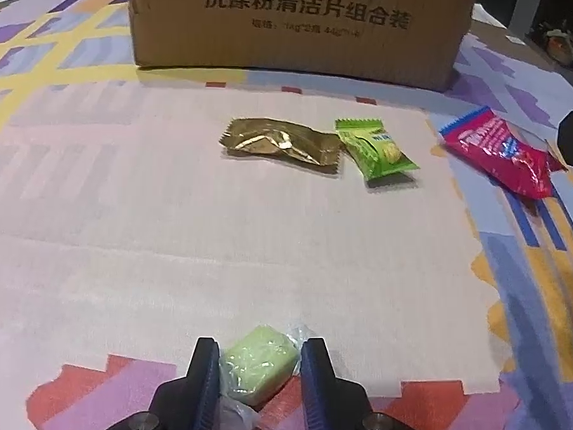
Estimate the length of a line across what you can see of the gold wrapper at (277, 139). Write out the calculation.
Physical size ≈ 6.0 cm
Edge pixels: (226, 130), (340, 151)
Size in the image = sqrt((340 - 226)^2 + (151 - 130)^2) = 116 px
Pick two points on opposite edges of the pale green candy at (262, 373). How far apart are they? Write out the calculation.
Physical size ≈ 2.0 cm
Edge pixels: (239, 341), (276, 392)
Size in the image = sqrt((276 - 239)^2 + (392 - 341)^2) = 63 px
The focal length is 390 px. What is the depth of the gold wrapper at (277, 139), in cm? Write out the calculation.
Distance = focal length * physical size / size in the image = 390 * 6.0 / 116 = 20.2 cm
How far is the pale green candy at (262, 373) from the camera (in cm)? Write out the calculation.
Distance = focal length * physical size / size in the image = 390 * 2.0 / 63 = 12.4 cm
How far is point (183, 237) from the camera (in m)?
0.159
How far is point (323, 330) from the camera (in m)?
0.137
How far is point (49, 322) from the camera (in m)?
0.131
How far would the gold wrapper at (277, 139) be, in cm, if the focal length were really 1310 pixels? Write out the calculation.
Distance = focal length * physical size / size in the image = 1310 * 6.0 / 116 = 67.8 cm
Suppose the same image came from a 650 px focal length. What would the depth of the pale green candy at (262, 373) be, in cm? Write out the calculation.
Distance = focal length * physical size / size in the image = 650 * 2.0 / 63 = 20.6 cm
